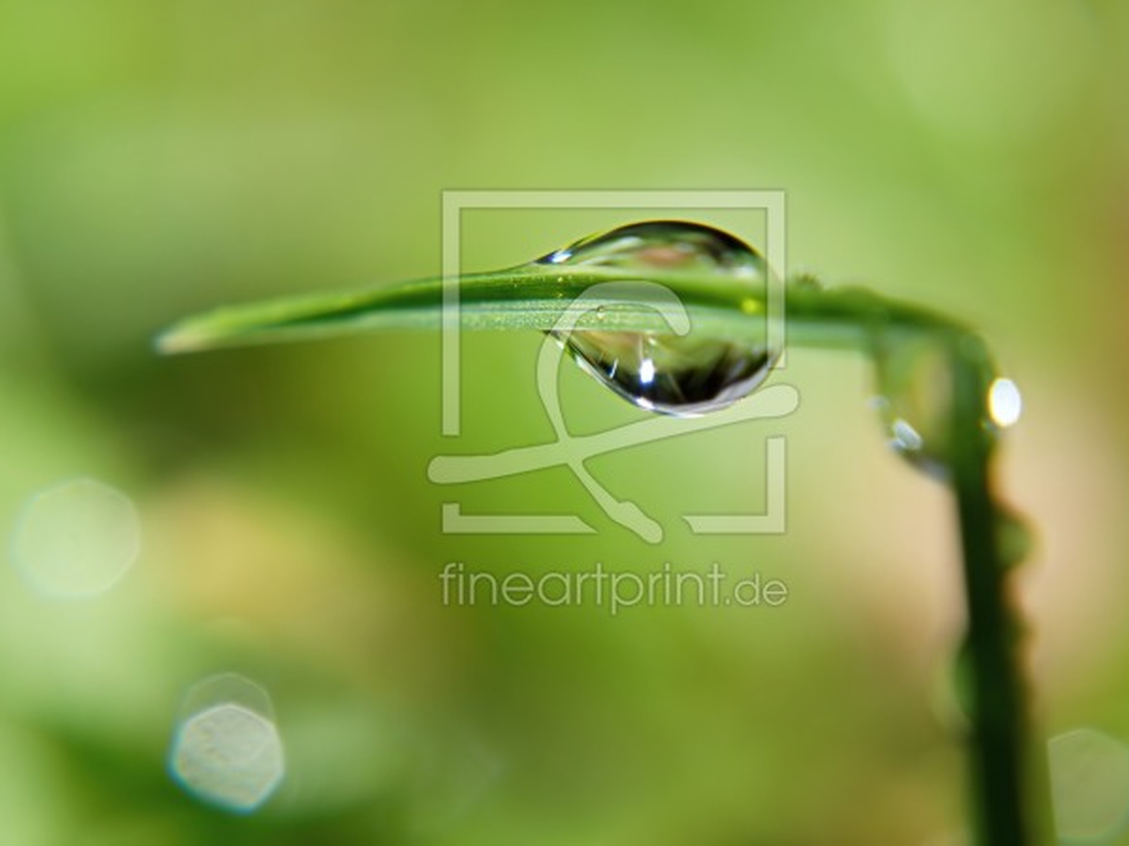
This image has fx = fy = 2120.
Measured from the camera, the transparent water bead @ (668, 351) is 4.2 centimetres away.
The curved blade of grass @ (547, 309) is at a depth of 3.8 centimetres.
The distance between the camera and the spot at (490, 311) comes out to 3.8 centimetres.
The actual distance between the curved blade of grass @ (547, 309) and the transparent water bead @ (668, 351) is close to 0.4 centimetres.
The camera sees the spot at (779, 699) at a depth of 5.7 centimetres.
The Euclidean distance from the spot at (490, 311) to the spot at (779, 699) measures 2.3 centimetres.
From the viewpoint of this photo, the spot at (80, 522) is 5.5 centimetres away.
